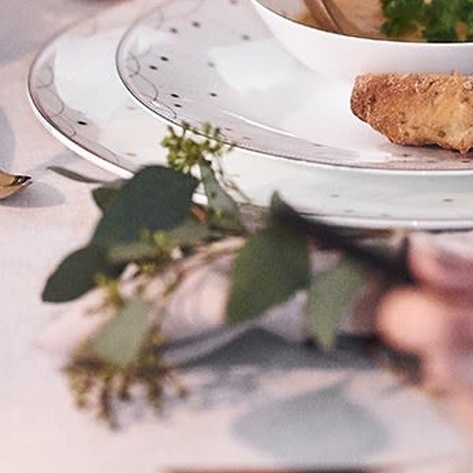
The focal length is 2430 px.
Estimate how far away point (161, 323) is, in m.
0.805
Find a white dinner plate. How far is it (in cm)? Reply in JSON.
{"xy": [394, 197], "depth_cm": 89.4}
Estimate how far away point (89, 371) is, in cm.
80.2
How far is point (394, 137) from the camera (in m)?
0.935
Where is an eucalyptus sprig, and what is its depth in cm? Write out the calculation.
Pixel: (168, 253)
Edges: (67, 365), (272, 220)
Size in the image = √((272 − 67)² + (365 − 220)²) = 251 px
Real size ≈ 8.5 cm
Depth = focal length × real size / size in the image = 2430 × 8.5 / 251 = 82.3 cm
